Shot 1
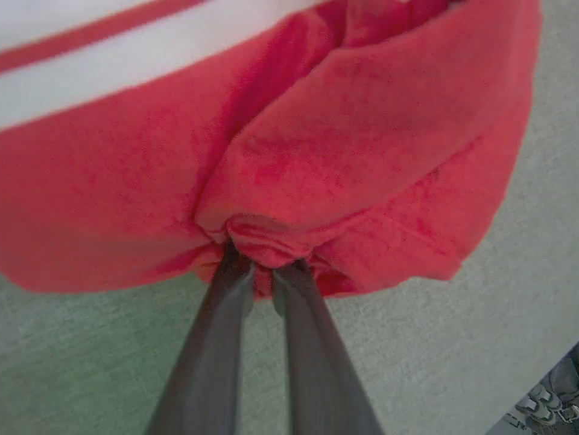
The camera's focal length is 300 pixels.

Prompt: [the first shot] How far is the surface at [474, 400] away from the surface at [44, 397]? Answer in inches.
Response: 7.3 inches.

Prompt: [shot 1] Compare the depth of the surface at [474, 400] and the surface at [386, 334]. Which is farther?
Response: The surface at [474, 400].

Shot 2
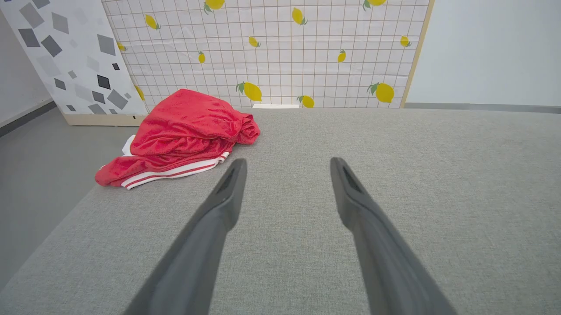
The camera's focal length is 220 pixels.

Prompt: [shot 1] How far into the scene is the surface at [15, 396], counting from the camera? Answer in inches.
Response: 3.0 inches.

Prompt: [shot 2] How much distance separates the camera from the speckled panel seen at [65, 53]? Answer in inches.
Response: 37.1 inches.

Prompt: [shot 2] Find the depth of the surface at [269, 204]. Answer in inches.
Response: 10.1 inches.

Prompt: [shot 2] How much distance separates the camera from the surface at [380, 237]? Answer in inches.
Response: 2.5 inches.

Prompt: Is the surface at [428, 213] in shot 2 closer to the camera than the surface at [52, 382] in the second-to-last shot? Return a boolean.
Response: False

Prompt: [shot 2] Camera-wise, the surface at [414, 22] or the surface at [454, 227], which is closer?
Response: The surface at [454, 227].

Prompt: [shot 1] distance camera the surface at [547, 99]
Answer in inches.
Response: 6.7 inches.

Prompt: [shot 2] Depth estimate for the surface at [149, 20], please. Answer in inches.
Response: 33.0 inches.

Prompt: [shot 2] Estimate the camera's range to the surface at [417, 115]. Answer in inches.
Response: 17.2 inches.

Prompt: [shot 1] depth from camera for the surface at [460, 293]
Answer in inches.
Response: 5.7 inches.

